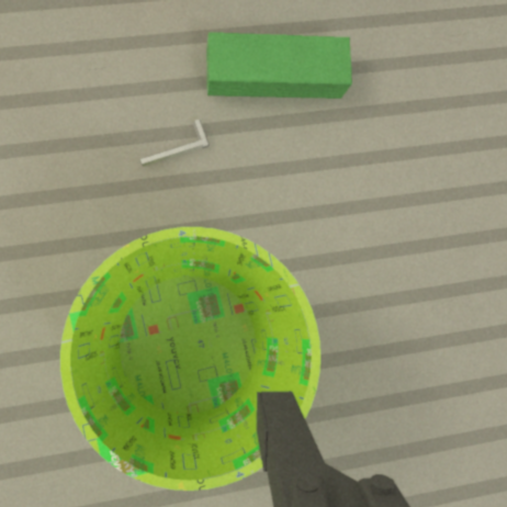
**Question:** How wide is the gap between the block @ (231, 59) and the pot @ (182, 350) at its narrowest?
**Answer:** 10.5 centimeters

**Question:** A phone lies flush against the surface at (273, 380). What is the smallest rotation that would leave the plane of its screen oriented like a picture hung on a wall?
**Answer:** 8°

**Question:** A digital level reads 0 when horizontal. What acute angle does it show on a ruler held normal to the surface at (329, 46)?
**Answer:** 90°

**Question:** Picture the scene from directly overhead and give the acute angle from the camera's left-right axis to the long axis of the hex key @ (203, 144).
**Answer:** 20°

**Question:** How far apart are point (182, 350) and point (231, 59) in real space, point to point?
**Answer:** 17.2 centimeters

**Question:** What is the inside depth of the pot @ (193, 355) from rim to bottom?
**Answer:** 8.4 centimeters

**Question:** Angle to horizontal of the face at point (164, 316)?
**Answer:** 0°

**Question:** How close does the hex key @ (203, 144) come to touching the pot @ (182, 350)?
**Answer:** 6.5 centimeters

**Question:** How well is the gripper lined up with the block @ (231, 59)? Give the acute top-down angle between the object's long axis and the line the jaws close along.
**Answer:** 1°

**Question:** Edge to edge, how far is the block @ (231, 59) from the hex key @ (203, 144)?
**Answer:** 1.7 centimeters

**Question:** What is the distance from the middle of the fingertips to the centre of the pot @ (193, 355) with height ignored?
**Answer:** 2.5 centimeters

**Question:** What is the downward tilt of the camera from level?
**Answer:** 79°

